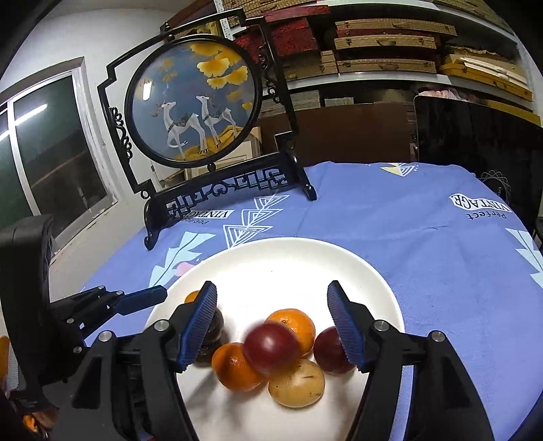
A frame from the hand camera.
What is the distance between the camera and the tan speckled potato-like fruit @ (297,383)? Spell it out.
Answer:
Five inches
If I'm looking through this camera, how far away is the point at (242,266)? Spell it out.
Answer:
Ten inches
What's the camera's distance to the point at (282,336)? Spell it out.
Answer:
Five inches
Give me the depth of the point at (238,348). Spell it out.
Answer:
Five inches
